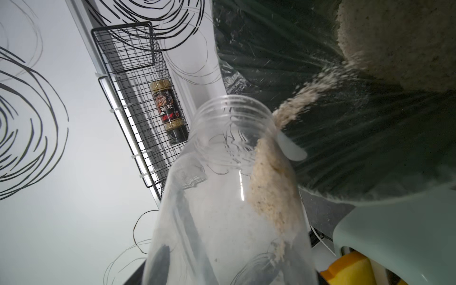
Q1. Verify: width of the jar near [170, 111] > 70 mm? Answer yes or no.
A1. no

Q2. In this picture, how far from the camera is the jar near [170, 111]?
A2. about 269 mm

